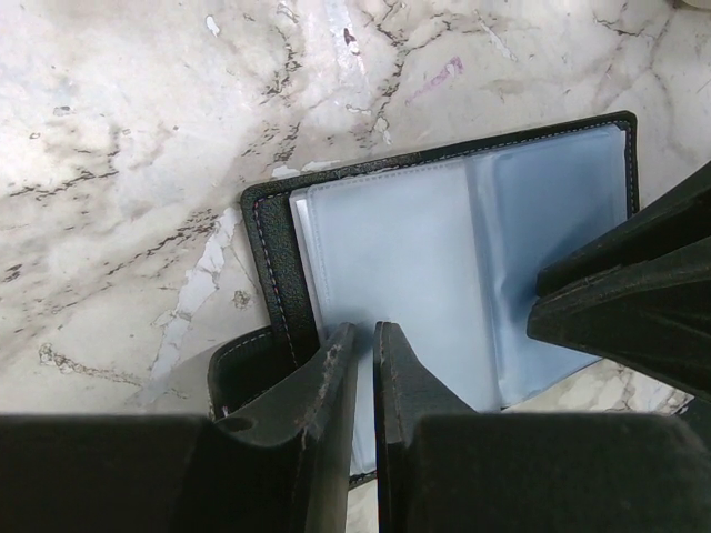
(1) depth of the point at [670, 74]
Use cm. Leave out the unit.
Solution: 20.4
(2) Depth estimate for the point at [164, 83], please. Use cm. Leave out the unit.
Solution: 12.9
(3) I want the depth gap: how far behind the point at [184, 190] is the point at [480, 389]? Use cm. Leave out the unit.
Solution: 4.1
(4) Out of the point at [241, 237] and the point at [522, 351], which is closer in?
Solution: point at [241, 237]
